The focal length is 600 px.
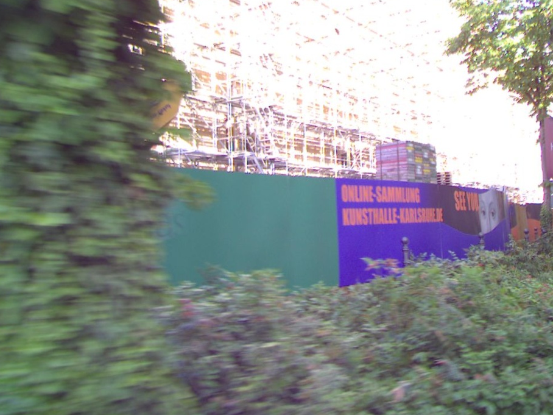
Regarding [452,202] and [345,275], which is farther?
[452,202]

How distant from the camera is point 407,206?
9.55 meters

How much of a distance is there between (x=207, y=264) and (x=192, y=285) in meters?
0.31

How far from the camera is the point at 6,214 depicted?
1.95m

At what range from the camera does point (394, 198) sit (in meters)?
9.32

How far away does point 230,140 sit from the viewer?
26.5 m

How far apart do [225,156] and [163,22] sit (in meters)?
20.8

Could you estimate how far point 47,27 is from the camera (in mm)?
2053

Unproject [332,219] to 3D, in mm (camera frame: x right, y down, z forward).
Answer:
(772, 159, 8193)

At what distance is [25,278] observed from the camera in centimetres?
500

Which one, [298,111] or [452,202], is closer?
[452,202]

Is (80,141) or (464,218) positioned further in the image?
(464,218)

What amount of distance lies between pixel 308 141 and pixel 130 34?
28807mm

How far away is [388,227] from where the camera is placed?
9.17m

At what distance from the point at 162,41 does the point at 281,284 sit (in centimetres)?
455

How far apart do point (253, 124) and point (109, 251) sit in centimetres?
1735

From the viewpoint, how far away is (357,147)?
3578 cm

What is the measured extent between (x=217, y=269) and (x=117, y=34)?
4.52 m

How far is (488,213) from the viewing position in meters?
12.5

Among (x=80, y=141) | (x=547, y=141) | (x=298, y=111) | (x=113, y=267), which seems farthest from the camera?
(x=298, y=111)

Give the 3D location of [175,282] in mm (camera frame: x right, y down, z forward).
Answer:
(-1012, 723, 6180)

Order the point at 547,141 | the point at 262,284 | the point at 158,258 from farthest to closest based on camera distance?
1. the point at 547,141
2. the point at 262,284
3. the point at 158,258

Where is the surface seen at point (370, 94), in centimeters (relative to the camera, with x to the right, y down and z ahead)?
(513, -587, 3238)
